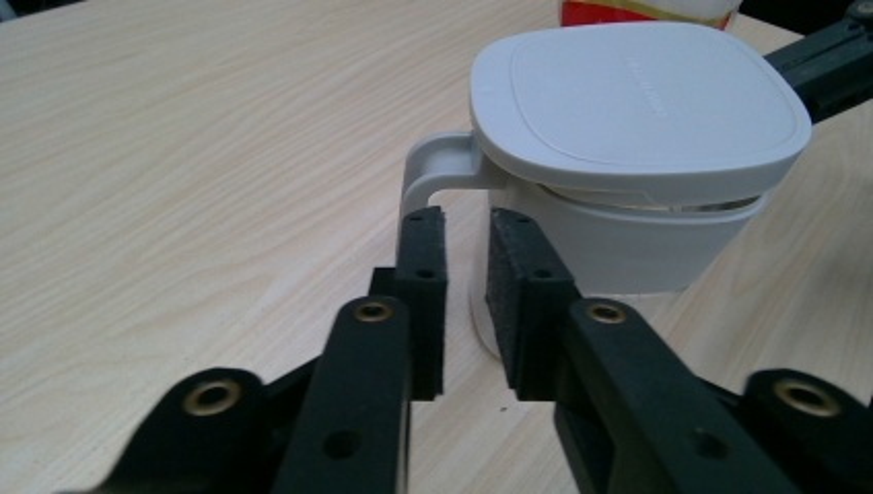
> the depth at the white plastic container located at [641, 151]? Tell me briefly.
The depth is 11.2 cm.
